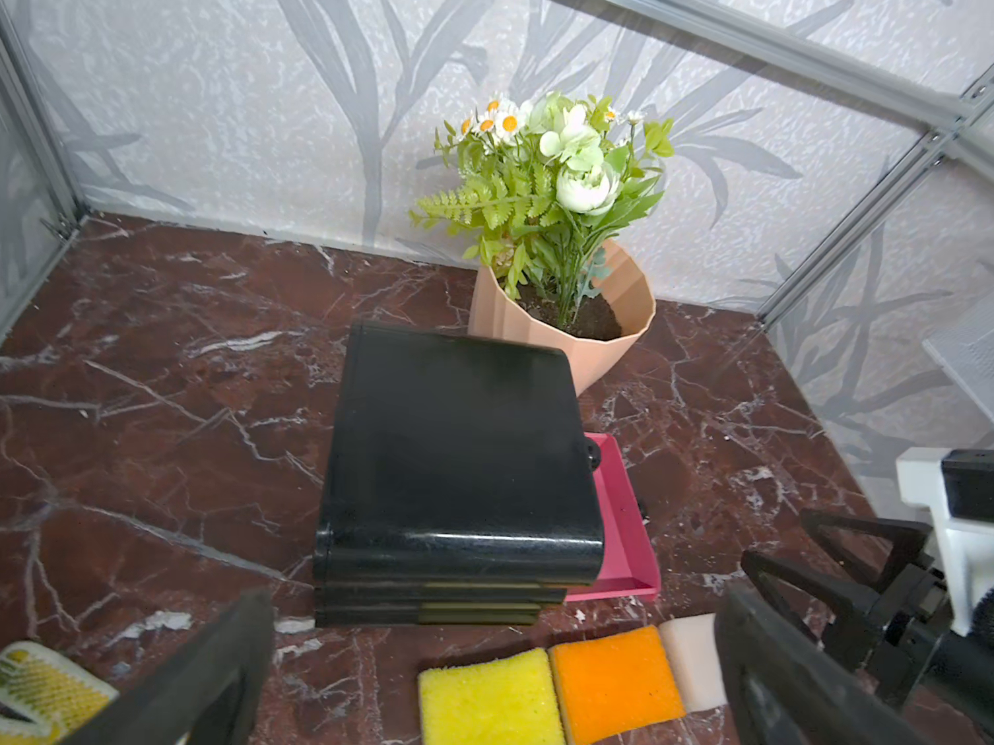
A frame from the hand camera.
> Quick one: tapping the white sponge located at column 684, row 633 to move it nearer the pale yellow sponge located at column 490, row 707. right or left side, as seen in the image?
right
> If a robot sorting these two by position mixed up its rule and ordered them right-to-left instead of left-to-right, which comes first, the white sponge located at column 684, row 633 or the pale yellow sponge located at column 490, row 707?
the white sponge
